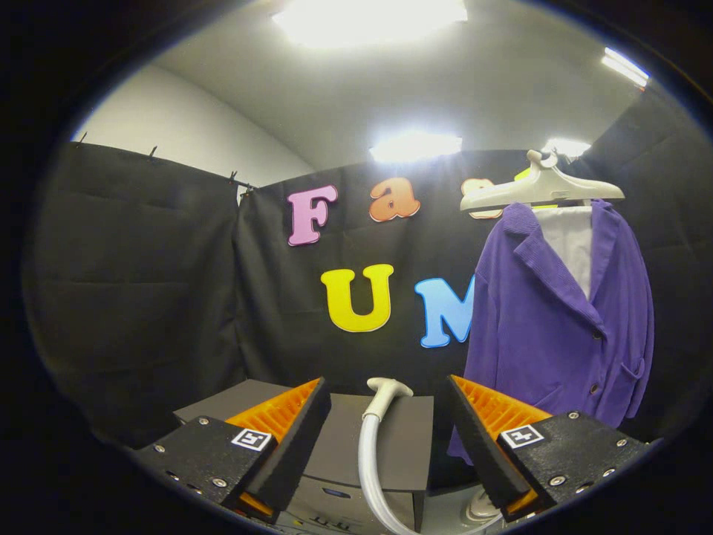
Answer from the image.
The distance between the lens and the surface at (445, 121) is 164.4 centimeters.
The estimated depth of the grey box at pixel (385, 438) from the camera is 31.4 centimeters.
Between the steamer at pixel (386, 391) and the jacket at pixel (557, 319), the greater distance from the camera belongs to the steamer.
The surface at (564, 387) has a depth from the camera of 24.6 centimeters.
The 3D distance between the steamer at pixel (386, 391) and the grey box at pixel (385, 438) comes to 11.4 centimeters.
